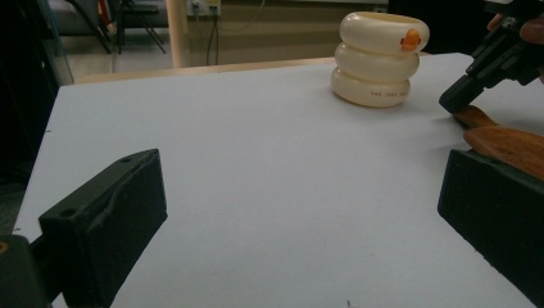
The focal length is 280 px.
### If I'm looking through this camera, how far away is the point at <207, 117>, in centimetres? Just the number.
30.4

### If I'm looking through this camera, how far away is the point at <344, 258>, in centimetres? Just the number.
16.5

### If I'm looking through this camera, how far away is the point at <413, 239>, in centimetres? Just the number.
18.1

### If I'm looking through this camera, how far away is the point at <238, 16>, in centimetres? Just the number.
149.9

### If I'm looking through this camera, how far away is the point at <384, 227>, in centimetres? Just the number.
18.7

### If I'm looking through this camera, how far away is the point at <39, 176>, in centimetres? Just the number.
20.7

